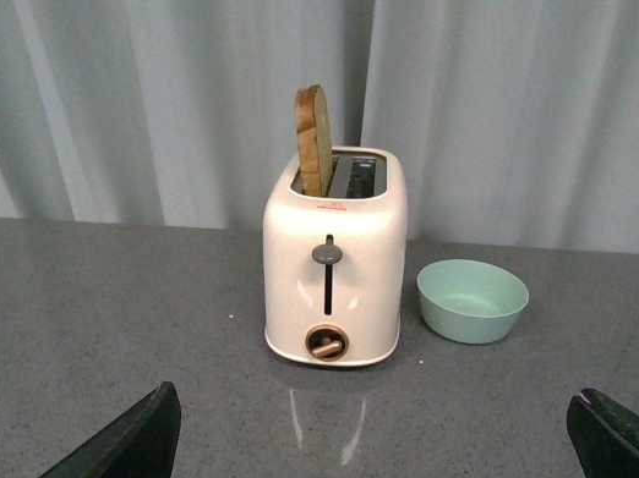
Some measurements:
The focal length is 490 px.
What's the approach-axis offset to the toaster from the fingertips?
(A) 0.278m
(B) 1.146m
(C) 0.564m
A
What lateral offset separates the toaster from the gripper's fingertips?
Left 0.003m.
